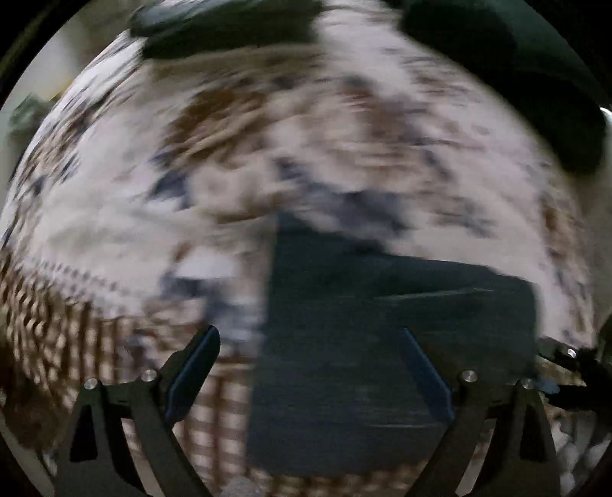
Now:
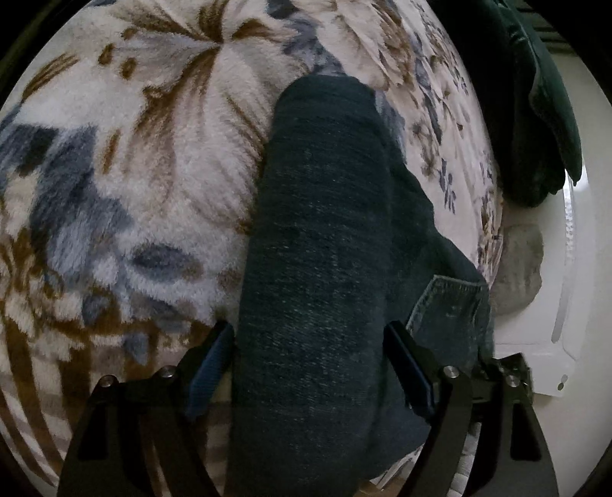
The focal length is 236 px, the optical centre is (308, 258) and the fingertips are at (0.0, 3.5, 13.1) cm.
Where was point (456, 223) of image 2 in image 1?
[501, 246]
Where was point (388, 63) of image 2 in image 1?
[374, 153]
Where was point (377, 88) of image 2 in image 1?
[371, 187]
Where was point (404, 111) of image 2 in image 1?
[402, 185]
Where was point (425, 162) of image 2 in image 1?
[439, 217]
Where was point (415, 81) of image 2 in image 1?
[406, 149]
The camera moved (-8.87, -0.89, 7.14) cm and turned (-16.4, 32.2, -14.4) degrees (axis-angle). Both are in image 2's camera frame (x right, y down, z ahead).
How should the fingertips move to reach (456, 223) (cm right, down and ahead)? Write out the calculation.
In image 1: (501, 246)
Lens distortion: too large to triangulate
Depth by eye ≈ 25.2 cm
Right of the camera ≈ 18.7 cm
Down from the camera ≈ -4.3 cm
Offset = (right, down, depth) - fingertips = (18.7, -4.3, 25.2) - (0.0, 3.5, 13.1) = (18.7, -7.8, 12.1) cm
Between the fingers? no
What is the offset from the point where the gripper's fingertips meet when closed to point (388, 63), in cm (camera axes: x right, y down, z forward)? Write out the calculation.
In image 1: (374, 153)
Lens distortion: too large to triangulate
Depth by eye ≈ 14.6 cm
Right of the camera ≈ 7.1 cm
Down from the camera ≈ -17.4 cm
Offset = (right, down, depth) - fingertips = (7.1, -17.4, 14.6) - (0.0, 3.5, 13.1) = (7.1, -20.9, 1.5) cm
Between the fingers? no
